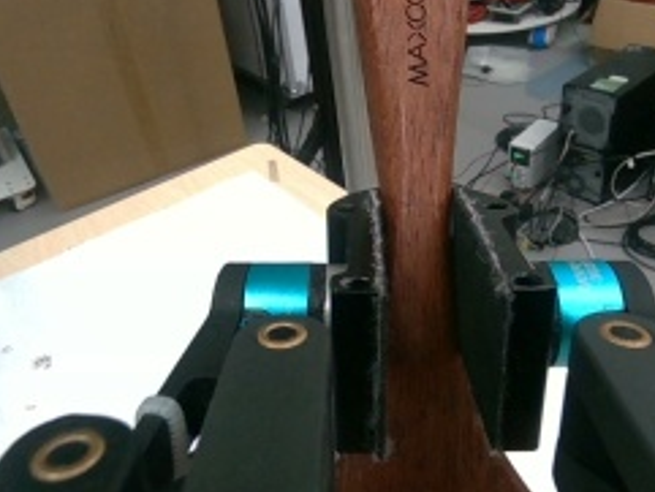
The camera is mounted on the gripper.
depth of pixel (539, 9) 2840 millimetres
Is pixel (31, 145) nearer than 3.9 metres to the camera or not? yes
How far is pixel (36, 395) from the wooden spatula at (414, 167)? 564 millimetres
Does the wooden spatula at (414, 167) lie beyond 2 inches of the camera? yes
